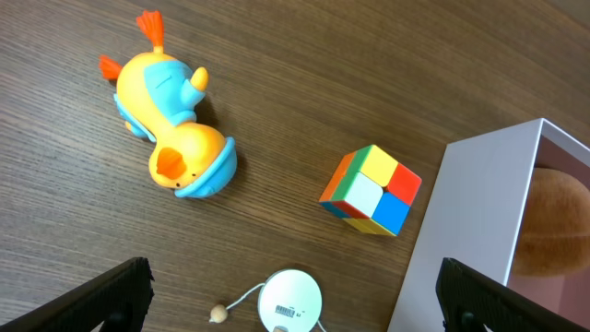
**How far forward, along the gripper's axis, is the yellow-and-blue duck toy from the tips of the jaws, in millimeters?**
117

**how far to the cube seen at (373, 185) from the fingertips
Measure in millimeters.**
136

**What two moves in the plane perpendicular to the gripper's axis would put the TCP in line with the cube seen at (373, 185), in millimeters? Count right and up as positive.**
(+57, -36)

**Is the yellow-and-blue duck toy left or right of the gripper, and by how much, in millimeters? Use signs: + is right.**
-83

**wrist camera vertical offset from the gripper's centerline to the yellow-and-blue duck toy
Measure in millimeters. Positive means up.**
+34

